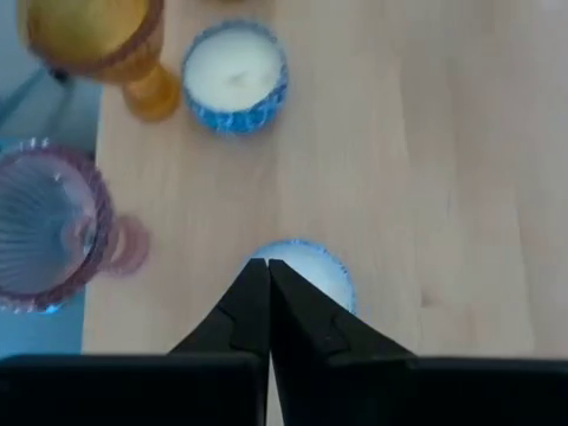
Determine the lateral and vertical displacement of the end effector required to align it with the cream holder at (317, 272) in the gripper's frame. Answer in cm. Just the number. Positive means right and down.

(3.1, 3.9)

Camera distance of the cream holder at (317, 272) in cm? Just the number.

18.9

